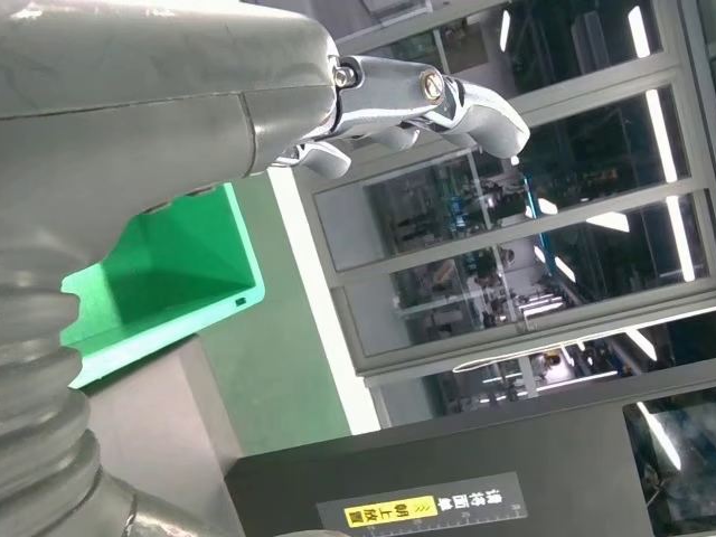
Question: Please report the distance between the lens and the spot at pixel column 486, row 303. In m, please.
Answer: Its depth is about 2.648 m.

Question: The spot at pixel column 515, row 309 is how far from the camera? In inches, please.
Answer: Depth: 102.4 in.

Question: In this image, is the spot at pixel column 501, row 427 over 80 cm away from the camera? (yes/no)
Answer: No

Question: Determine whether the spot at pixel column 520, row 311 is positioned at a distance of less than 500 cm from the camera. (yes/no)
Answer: Yes

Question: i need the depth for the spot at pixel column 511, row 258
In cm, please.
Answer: That's 256.9 cm.

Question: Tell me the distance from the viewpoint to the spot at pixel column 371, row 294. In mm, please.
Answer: The depth is 2810 mm.

